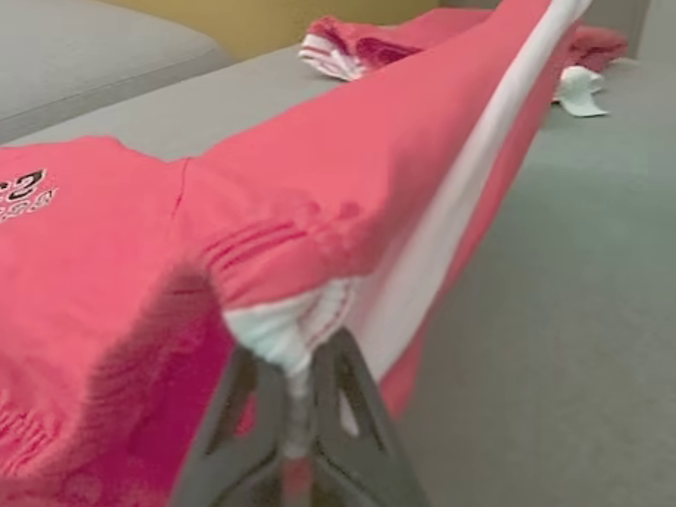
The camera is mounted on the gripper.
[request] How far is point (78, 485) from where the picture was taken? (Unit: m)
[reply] Roughly 0.159 m from the viewpoint.
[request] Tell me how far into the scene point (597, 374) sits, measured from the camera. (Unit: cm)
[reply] About 26.9 cm.
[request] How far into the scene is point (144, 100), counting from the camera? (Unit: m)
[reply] That's 0.511 m.
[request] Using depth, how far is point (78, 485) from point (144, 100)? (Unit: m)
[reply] About 0.396 m, straight-line.
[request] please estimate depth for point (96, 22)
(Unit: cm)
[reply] Roughly 77.7 cm.
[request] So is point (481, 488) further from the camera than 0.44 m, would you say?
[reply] no
